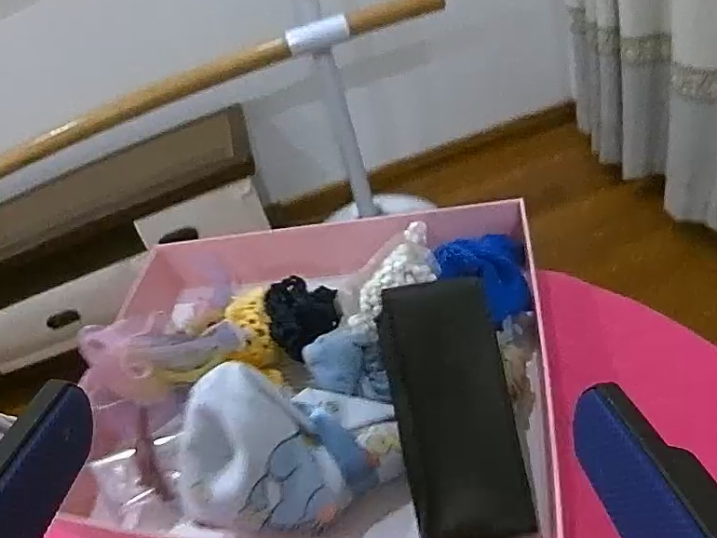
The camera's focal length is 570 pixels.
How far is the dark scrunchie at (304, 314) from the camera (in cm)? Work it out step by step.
Physical size ≈ 5.2 cm
Edge pixels: (271, 338), (324, 285)
Size in the image = √((324 − 271)² + (338 − 285)²) = 75 px
Depth = focal length × physical size ÷ size in the image = 570 × 5.2 ÷ 75 = 39.5 cm
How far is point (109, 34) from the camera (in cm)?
150.9
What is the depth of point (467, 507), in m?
0.260
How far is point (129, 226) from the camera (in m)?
1.457
